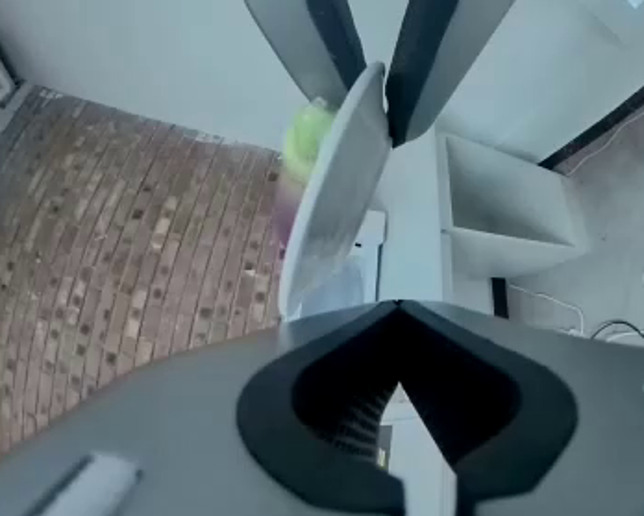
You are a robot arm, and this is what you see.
In this image, the depth of the spot at pixel 506,313 is roughly 110.7 cm.
The spot at pixel 546,130 has a depth from the camera of 66.8 cm.
The camera's distance to the spot at pixel 539,208 comes out to 76.4 cm.
The actual distance between the spot at pixel 539,208 and the spot at pixel 515,215 is close to 9.7 cm.
